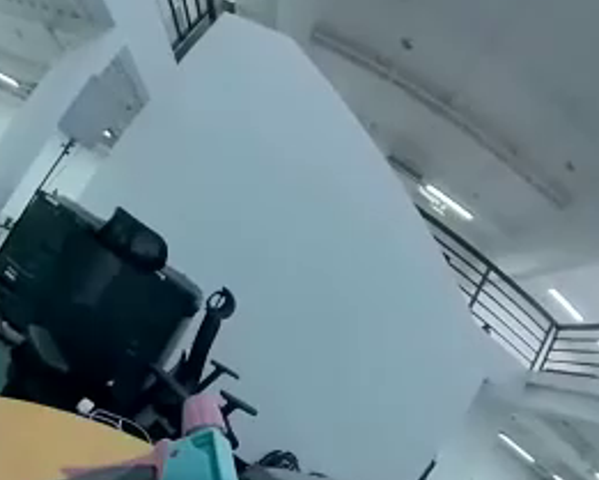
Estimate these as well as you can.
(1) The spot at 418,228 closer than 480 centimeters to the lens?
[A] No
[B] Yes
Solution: B
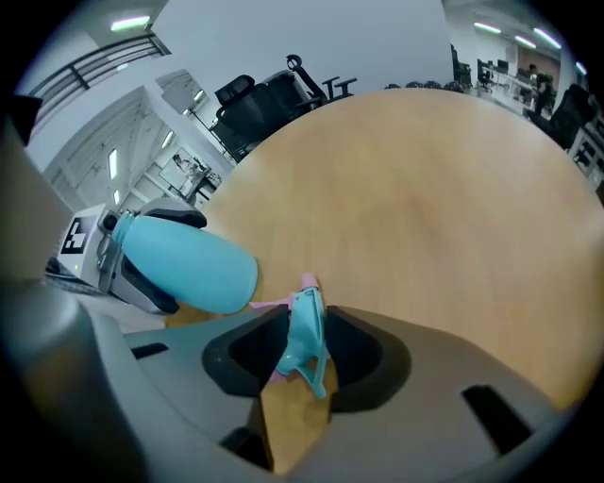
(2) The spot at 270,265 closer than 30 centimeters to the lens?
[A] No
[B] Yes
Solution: B
